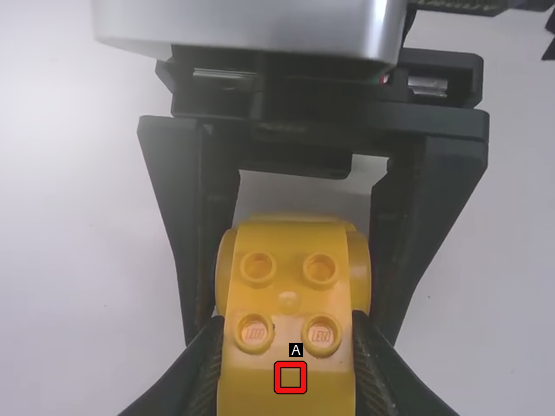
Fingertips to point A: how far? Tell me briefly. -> Around 1.7 cm, I'd say.
